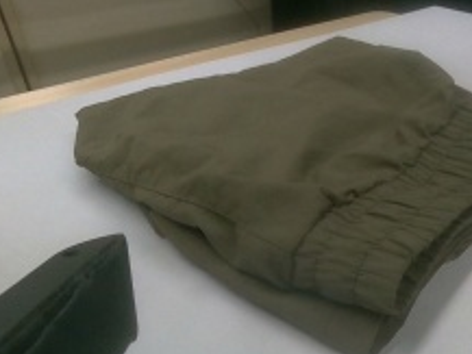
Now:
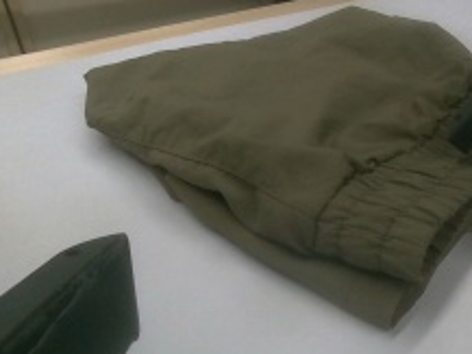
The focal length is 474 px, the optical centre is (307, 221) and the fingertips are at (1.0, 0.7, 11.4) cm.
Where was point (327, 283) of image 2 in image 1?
[306, 317]
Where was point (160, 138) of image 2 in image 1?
[144, 175]
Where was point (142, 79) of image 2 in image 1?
[130, 116]
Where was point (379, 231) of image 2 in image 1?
[353, 265]
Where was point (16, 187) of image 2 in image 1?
[6, 228]
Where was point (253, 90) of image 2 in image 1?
[239, 124]
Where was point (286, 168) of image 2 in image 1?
[263, 204]
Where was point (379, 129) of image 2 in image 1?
[361, 159]
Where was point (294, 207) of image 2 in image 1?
[271, 242]
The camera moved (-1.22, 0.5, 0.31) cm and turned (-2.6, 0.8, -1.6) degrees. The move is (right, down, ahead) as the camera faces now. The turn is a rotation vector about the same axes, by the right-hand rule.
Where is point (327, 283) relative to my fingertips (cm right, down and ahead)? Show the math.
Same point in image 1: (306, 317)
Lens distortion: small
Without the rotation = (306, 317) rotated by (2.6, -0.8, 1.6) degrees = (297, 295)
Shift in x = 297 - 327 = -30 px
Pixels from centre = 297 - 307 = -10 px
Depth = (focal length · move right - pixels from centre · move ahead) / shift = (474 · (-1.22) - (-10) · 0.31) / (-30) = (-578.28 - (-3.1)) / (-30) = -575.18 / (-30) = 19.2 cm
Right of the camera = (x - centre x) · depth / focal length = (327 - 307) · 19.2 / 474 = 0.8 cm
Down from the camera = (y - centre y) · depth / focal length = (283 - 221) · 19.2 / 474 = 2.5 cm
Offset = (right, down, depth) - fingertips = (0.8, 2.5, 19.2) - (1.0, 0.7, 11.4) = (-0.2, 1.8, 7.8) cm
Between the fingers? no
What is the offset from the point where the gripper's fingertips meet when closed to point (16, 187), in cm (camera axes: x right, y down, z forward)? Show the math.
Same point in image 1: (6, 228)
Lens distortion: small
Without the rotation = (6, 228) rotated by (2.6, -0.8, 1.6) degrees = (-3, 198)
Shift in x = -3 - 16 = -19 px
Pixels from centre = -3 - 307 = -310 px
Depth = (focal length · move right - pixels from centre · move ahead) / shift = (474 · (-1.22) - (-310) · 0.31) / (-19) = (-578.28 - (-96.1)) / (-19) = -482.18 / (-19) = 25.4 cm
Right of the camera ≈ -15.8 cm
Down from the camera ≈ -1.8 cm
Offset = (right, down, depth) - fingertips = (-15.8, -1.8, 25.4) - (1.0, 0.7, 11.4) = (-16.8, -2.5, 14.0) cm
Between the fingers? no
